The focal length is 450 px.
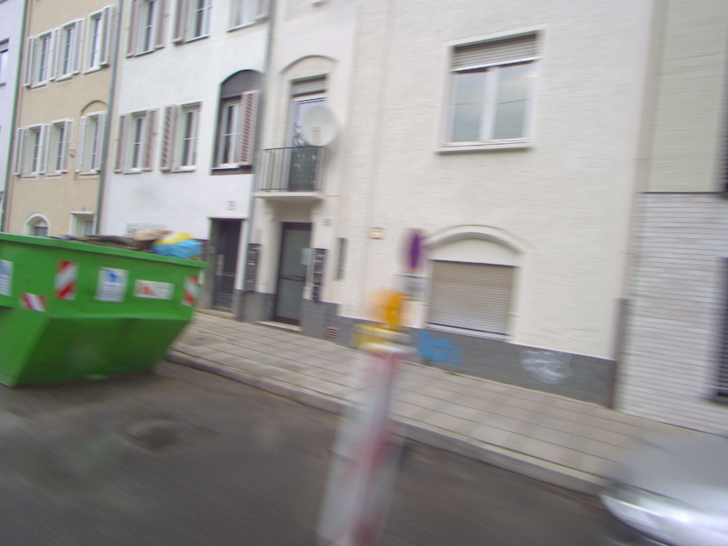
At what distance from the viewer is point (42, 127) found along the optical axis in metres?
15.7

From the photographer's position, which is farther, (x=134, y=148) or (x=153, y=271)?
(x=134, y=148)

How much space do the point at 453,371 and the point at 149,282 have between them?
4507 millimetres

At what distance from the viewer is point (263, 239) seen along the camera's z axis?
995cm

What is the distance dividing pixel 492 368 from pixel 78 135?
14.4 metres

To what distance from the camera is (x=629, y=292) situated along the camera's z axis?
6100mm

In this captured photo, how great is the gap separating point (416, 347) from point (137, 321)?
14.5 ft

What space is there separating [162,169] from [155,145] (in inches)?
29.1

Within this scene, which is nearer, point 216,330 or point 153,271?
point 153,271

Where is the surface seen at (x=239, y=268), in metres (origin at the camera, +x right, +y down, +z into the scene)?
(-2.83, -0.10, 10.20)

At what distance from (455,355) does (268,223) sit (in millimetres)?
5037

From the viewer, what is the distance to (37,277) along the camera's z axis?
13.9 ft

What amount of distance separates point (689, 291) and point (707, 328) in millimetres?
472

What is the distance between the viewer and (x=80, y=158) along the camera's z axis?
46.4 ft

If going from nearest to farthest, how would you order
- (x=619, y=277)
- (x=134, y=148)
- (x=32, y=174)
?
(x=619, y=277) < (x=134, y=148) < (x=32, y=174)

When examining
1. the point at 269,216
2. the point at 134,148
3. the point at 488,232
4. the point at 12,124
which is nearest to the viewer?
the point at 488,232

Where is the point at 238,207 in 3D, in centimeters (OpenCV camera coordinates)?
(-292, -145, 1041)

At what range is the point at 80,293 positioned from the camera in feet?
14.3

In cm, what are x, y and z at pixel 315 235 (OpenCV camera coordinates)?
(-99, -74, 921)

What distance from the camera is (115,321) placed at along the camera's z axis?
479 centimetres

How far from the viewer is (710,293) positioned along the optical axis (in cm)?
556

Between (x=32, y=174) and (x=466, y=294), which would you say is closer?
(x=466, y=294)

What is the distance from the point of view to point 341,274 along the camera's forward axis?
9.13m
